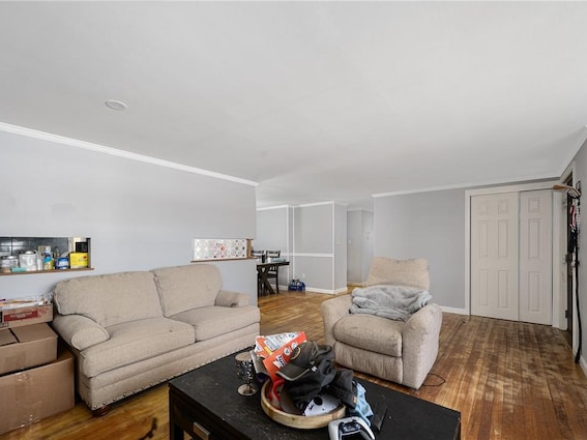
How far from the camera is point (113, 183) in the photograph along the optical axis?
312cm

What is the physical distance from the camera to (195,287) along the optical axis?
3370 millimetres

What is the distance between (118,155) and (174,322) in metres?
1.91

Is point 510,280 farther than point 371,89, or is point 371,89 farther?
point 510,280

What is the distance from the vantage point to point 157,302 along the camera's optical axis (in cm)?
300

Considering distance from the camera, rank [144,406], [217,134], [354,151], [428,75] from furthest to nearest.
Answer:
[354,151] → [217,134] → [144,406] → [428,75]

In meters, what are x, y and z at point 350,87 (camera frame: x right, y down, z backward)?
(0.36, -0.84, -1.87)

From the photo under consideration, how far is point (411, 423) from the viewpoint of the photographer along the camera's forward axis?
1.27 meters

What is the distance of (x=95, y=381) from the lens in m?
2.00

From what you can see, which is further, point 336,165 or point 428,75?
point 336,165

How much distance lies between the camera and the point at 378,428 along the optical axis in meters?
1.22

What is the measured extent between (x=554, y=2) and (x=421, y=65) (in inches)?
21.7

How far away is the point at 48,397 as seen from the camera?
199 centimetres

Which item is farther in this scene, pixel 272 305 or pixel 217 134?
pixel 272 305

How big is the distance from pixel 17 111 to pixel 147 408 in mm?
2428

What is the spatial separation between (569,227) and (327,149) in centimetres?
289

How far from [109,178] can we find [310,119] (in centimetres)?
226

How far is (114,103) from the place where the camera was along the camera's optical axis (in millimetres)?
2050

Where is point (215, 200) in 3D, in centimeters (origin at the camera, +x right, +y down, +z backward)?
(-114, -29, -426)

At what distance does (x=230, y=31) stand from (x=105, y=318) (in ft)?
8.20

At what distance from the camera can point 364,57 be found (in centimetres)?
156

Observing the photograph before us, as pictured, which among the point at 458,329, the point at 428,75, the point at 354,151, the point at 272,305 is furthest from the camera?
the point at 272,305

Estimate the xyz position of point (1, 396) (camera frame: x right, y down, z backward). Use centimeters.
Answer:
(-186, 112, -182)
